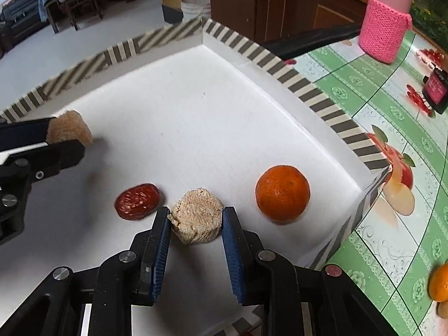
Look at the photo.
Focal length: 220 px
Would a gripper moving from the red date to the orange near 282,193 need to go rightward in the frame?
Answer: yes
If the pale crumbly puck and the orange near 282,193 traded places, would the orange near 282,193 end up to the right or left of the pale crumbly puck?
Answer: left
Which side of the red date do I nudge, right or left, so it ends up farther from the middle of the image?
Answer: right
